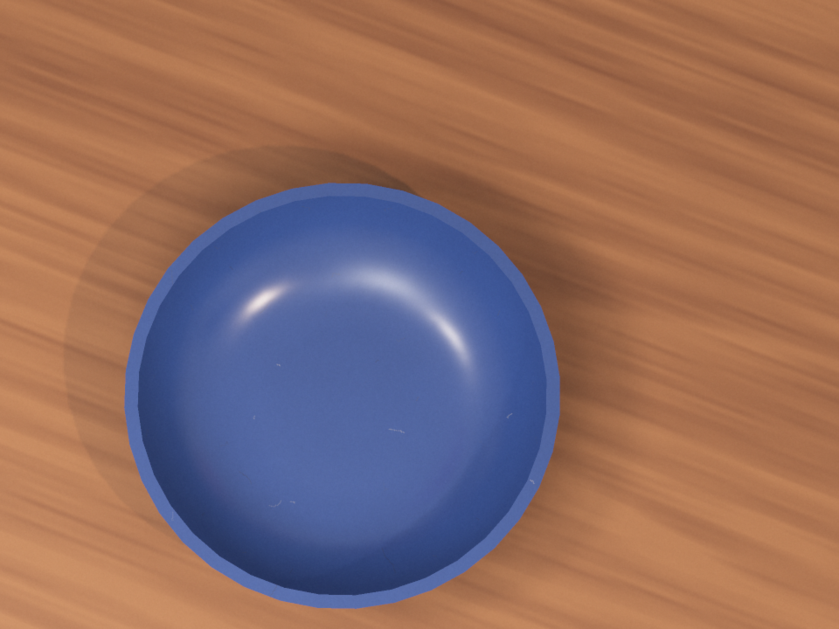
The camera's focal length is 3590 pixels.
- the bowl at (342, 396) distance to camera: 82 cm
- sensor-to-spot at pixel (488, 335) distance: 82 cm
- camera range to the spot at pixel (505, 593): 81 cm
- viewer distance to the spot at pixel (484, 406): 82 cm
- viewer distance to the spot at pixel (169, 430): 81 cm
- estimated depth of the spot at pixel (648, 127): 84 cm
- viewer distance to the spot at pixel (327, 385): 82 cm
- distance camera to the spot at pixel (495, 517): 80 cm
